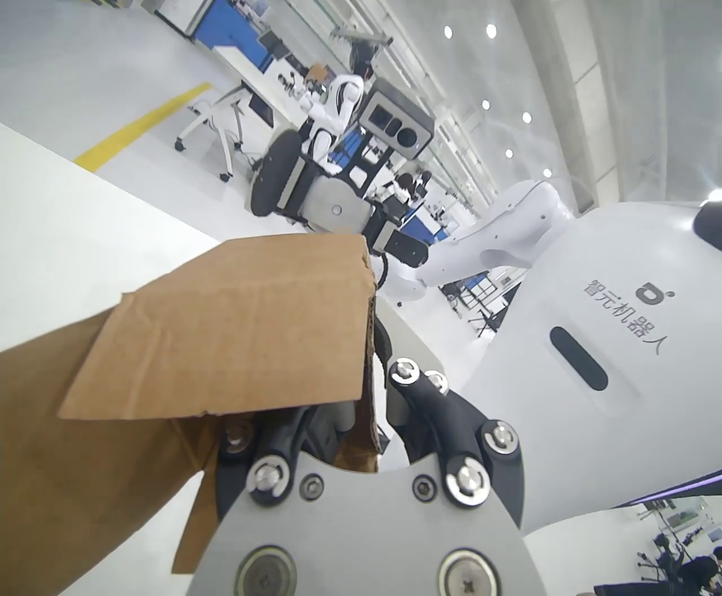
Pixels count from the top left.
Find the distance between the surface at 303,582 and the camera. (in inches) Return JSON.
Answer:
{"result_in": 1.7}
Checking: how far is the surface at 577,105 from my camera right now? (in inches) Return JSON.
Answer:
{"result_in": 155.5}
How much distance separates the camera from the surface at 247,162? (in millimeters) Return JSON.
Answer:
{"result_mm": 2696}
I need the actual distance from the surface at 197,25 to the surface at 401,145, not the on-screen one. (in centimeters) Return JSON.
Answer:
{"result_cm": 609.6}
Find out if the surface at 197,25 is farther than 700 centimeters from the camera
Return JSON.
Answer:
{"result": false}
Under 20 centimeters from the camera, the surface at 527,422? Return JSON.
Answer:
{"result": false}
